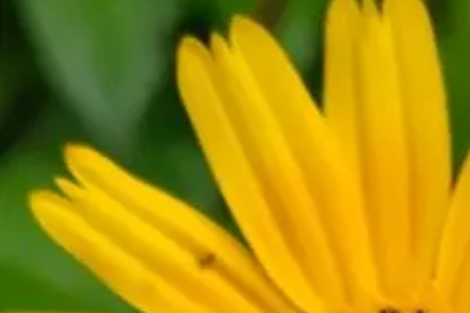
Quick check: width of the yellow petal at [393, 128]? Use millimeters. Somewhere near 5 millimeters.
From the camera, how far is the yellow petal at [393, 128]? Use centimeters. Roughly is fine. 13 centimeters, roughly.
